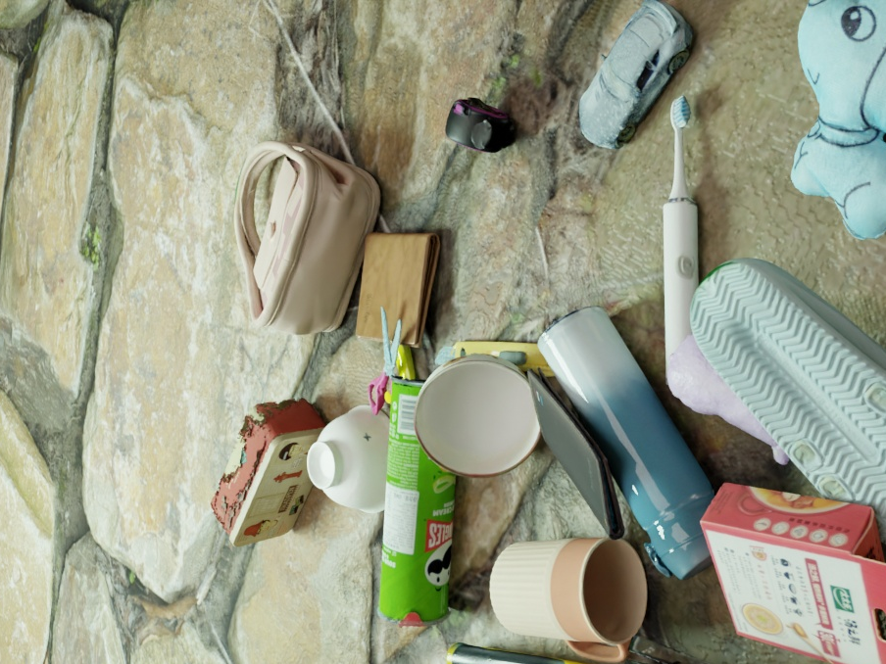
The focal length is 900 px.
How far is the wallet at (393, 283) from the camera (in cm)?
91.8
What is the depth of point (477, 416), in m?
0.775
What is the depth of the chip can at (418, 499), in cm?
87.0
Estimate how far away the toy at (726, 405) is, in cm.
64.7
